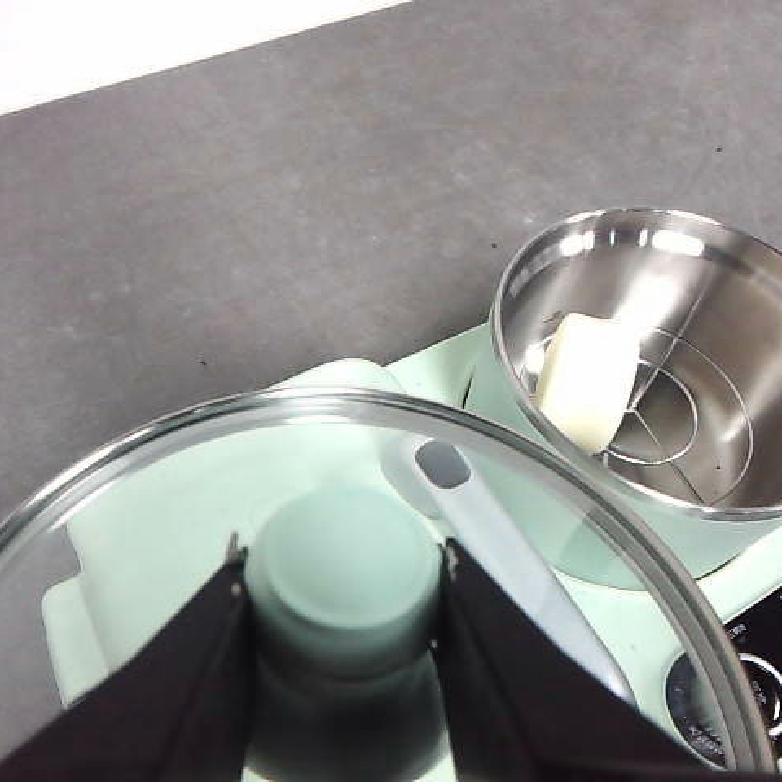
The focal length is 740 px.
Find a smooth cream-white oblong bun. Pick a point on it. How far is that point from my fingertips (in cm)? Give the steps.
Where the fingertips would meet: at (345, 541), depth ≈ 13.3 cm
Smooth cream-white oblong bun: at (588, 370), depth ≈ 32.8 cm
Ahead = object depth − fingertip depth = 32.8 − 13.3 = 19.5 cm
Right of the fingertips ≈ 10.7 cm
Down from the fingertips ≈ -3.6 cm
Distance = √(ahead² + right² + down²) = √(19.5² + 10.7² + (-3.6)²) = 22.5 cm
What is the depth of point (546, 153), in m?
0.590
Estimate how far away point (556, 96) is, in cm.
62.9
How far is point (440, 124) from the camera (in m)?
0.602
